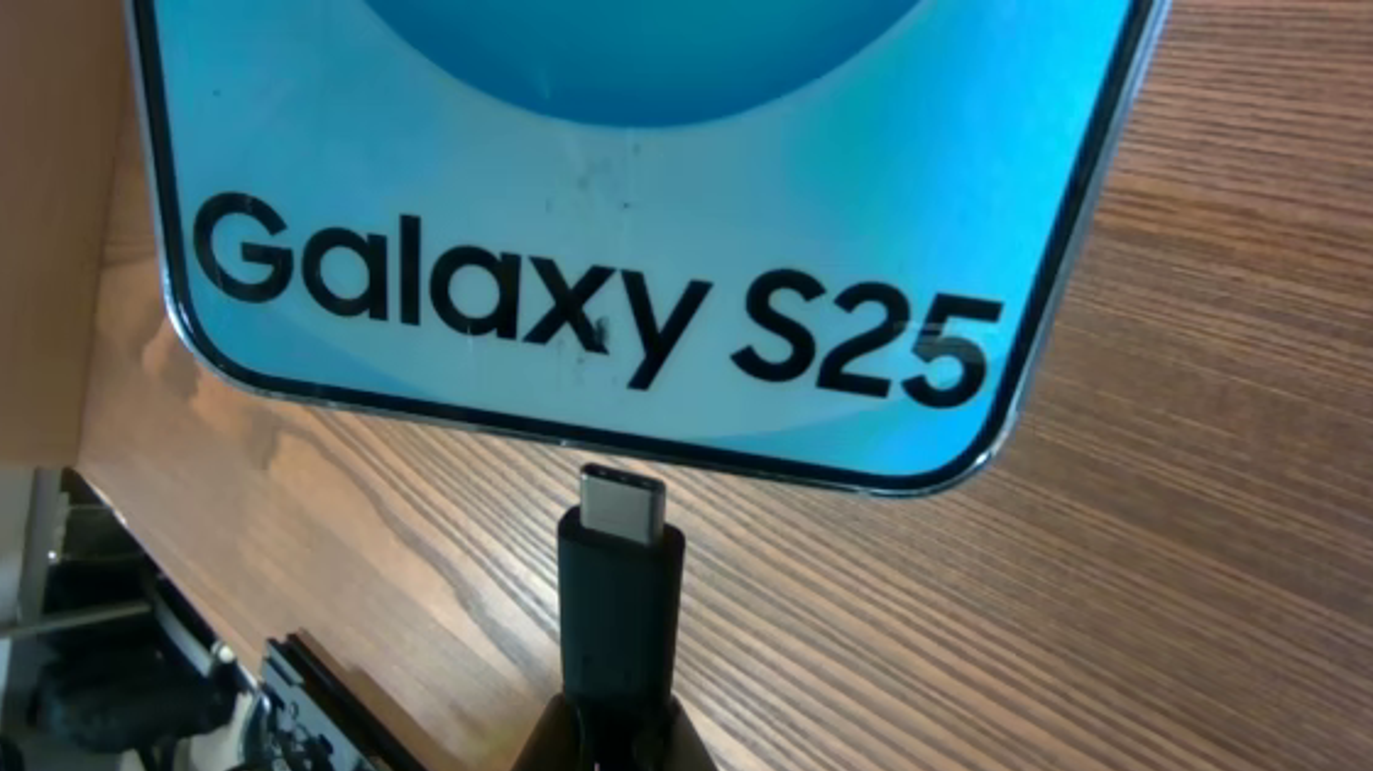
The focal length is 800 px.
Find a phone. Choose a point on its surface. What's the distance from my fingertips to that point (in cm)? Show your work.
Where the fingertips would meet: pixel (615, 729), depth ≈ 9.5 cm
Phone: pixel (669, 231), depth ≈ 6.2 cm
Ahead = object depth − fingertip depth = 6.2 − 9.5 = -3.3 cm
Right of the fingertips ≈ 0.4 cm
Down from the fingertips ≈ -5.1 cm
Distance = √(ahead² + right² + down²) = √((-3.3)² + 0.4² + (-5.1)²) = 6.1 cm
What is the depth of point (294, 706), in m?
0.47
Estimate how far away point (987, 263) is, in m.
0.06
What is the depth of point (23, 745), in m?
1.98
